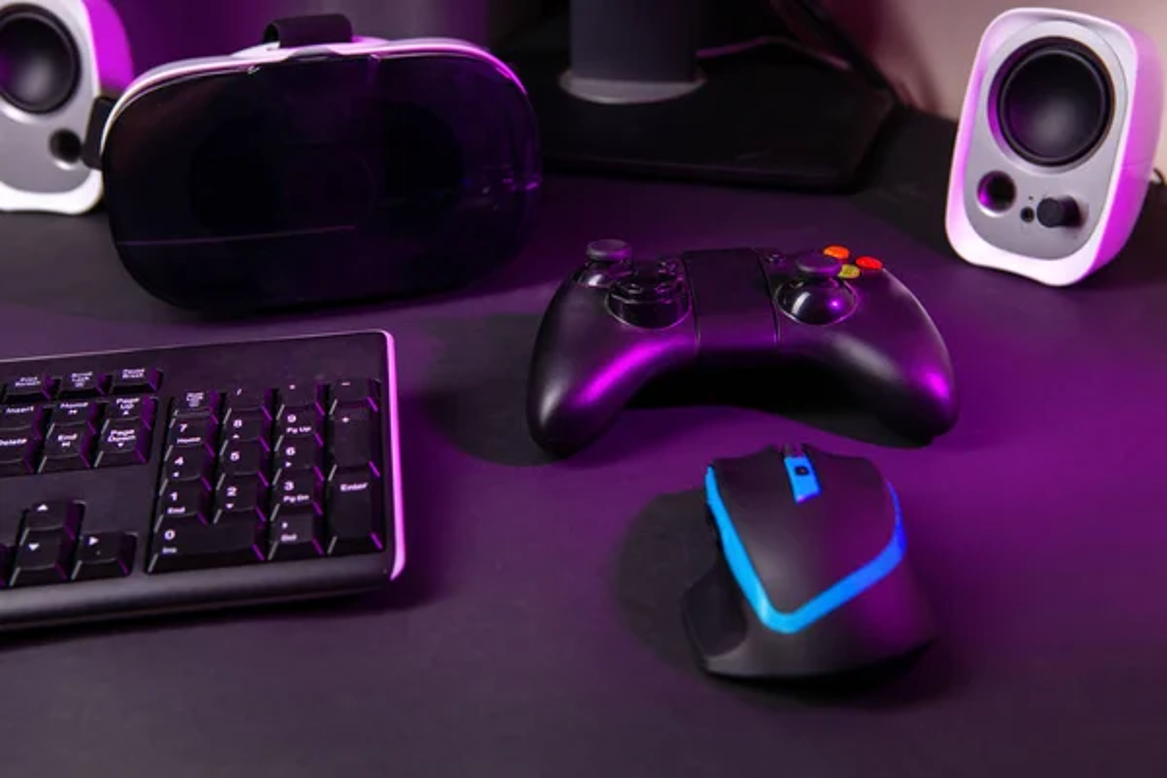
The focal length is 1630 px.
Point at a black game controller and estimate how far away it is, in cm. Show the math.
Pixel: (734, 331)
Endpoints: (535, 343), (936, 331)
Size in pixels = sqrt((936 - 535)^2 + (343 - 331)^2) = 401 px
Physical size ≈ 15.0 cm
Distance = focal length * physical size / size in pixels = 1630 * 15.0 / 401 = 61.0 cm
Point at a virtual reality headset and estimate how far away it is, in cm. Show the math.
Pixel: (318, 168)
Endpoints: (104, 183), (539, 152)
Size in pixels = sqrt((539 - 104)^2 + (183 - 152)^2) = 436 px
Physical size ≈ 18.2 cm
Distance = focal length * physical size / size in pixels = 1630 * 18.2 / 436 = 68.0 cm
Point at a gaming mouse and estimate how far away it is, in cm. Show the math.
Pixel: (804, 570)
Endpoints: (771, 448), (833, 675)
Size in pixels = sqrt((833 - 771)^2 + (675 - 448)^2) = 235 px
Physical size ≈ 7.2 cm
Distance = focal length * physical size / size in pixels = 1630 * 7.2 / 235 = 49.9 cm
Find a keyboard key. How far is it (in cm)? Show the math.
Pixel: (205, 545)
Endpoints: (152, 549), (265, 543)
Size in pixels = sqrt((265 - 152)^2 + (549 - 543)^2) = 113 px
Physical size ≈ 3.7 cm
Distance = focal length * physical size / size in pixels = 1630 * 3.7 / 113 = 53.4 cm
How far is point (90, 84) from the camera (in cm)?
75.8
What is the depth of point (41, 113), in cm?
76.6
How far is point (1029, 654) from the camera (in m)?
0.510
